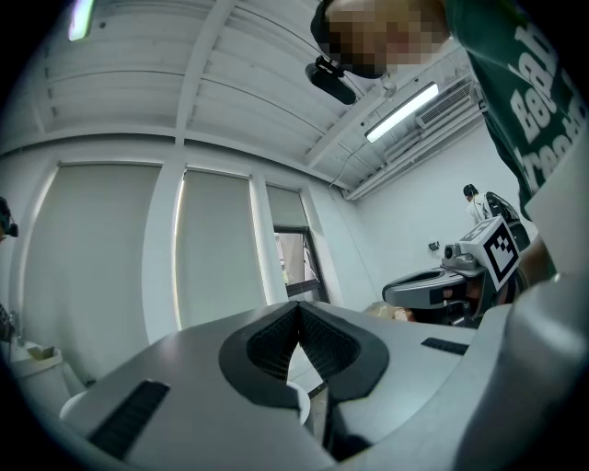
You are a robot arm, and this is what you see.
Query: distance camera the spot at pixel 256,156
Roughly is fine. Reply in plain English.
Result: Roughly 1.6 m.
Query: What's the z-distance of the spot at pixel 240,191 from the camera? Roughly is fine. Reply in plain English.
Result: 1.5 m or so.
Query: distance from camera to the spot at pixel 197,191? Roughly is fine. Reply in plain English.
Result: Depth: 1.2 m.
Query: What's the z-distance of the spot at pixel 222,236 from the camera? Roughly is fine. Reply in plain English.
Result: Its depth is about 1.2 m.
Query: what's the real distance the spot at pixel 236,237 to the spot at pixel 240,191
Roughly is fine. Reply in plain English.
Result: ~0.6 m
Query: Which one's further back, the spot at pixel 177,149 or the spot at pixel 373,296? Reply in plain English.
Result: Looks like the spot at pixel 373,296.
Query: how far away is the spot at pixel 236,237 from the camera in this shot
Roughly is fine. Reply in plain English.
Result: Maybe 1.3 m.
